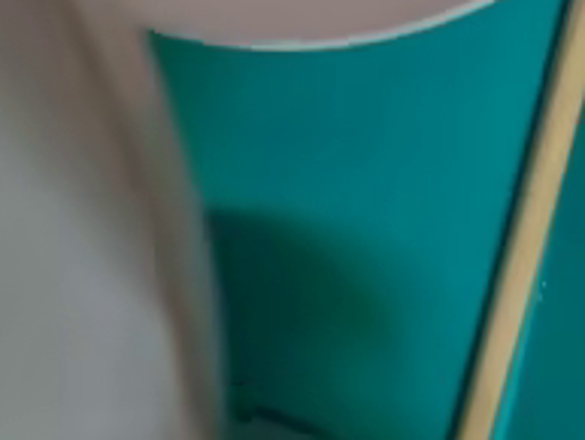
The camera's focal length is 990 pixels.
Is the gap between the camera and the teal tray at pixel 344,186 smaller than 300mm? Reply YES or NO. YES.
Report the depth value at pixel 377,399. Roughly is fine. 213mm.
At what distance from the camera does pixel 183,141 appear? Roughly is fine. 186mm.
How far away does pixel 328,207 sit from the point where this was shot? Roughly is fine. 193mm.
